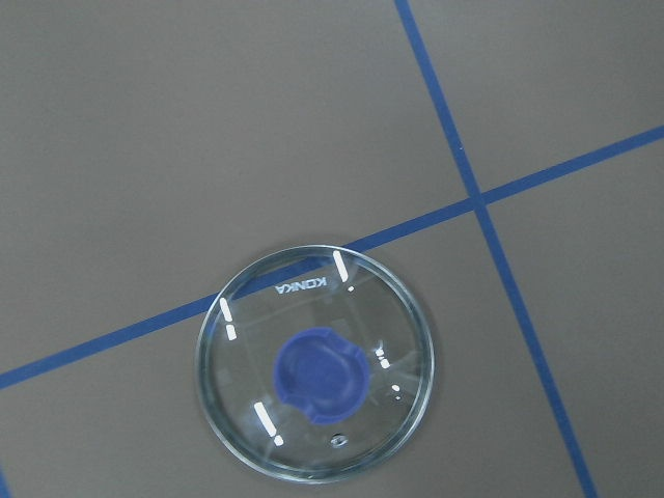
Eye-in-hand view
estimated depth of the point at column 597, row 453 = 37.8 cm
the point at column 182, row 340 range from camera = 35.5 cm
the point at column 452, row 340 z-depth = 37.2 cm
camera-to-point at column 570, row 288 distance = 38.0 cm
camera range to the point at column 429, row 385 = 36.5 cm
